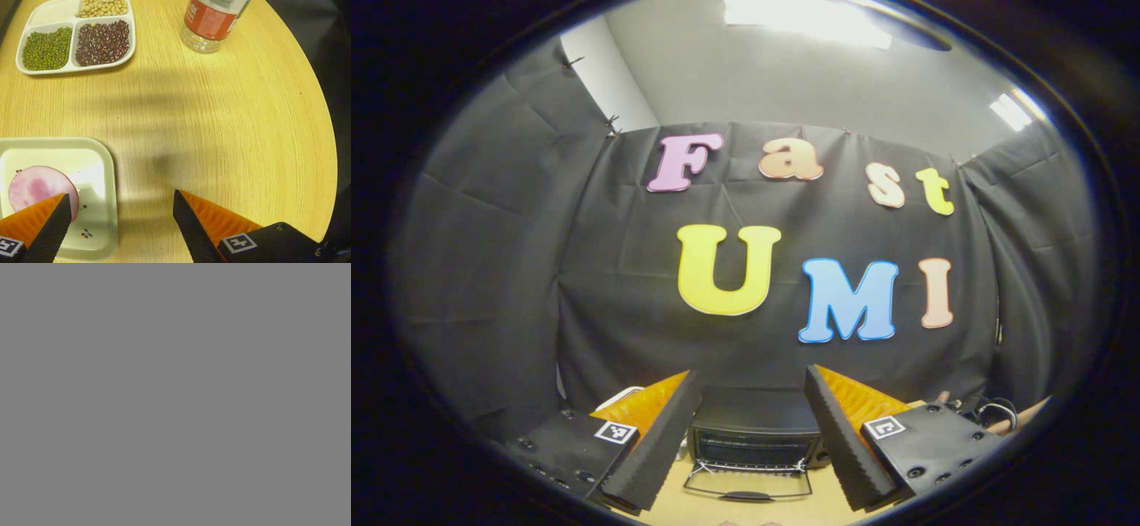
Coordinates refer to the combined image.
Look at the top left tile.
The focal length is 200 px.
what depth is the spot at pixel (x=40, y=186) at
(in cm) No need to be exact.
The spot at pixel (x=40, y=186) sits about 15cm away.
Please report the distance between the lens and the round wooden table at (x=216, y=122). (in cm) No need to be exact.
Roughly 22cm from the viewpoint.
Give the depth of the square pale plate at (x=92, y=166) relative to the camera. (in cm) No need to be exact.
It's about 18cm away.
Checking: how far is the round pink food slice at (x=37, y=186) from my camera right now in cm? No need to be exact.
It's about 15cm away.
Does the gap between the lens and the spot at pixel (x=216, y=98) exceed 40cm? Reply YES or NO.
NO
